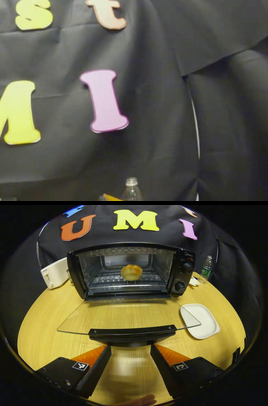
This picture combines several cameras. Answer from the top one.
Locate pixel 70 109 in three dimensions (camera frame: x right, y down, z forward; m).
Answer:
(-0.259, 0.041, 0.812)

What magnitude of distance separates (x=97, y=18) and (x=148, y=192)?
3.248ft

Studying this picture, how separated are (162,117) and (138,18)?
61.4cm

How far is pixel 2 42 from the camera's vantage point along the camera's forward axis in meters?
0.77

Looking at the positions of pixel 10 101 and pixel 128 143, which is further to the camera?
pixel 128 143

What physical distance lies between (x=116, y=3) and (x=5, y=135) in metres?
0.99

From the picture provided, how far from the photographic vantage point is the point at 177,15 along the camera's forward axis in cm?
103.6

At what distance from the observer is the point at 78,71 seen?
0.88 metres

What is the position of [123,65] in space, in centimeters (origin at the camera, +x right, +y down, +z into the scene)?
(-4.0, -18.4, 95.6)

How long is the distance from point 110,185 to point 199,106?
0.59 meters

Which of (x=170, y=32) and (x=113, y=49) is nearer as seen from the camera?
(x=113, y=49)

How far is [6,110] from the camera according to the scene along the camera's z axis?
0.70m

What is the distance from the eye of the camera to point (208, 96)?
3.075 ft

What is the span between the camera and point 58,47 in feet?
2.88

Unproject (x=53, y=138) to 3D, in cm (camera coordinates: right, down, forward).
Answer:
(-31.3, 17.0, 75.0)

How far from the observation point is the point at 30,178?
0.66m

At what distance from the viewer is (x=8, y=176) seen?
62.9cm

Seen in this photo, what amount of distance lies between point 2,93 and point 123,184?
2.251 feet

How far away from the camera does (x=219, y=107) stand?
2.887 feet

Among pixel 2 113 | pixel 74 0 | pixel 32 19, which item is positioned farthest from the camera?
pixel 74 0

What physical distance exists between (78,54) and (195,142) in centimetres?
74.7

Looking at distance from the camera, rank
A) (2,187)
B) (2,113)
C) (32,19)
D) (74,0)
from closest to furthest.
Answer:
(2,187) → (2,113) → (32,19) → (74,0)
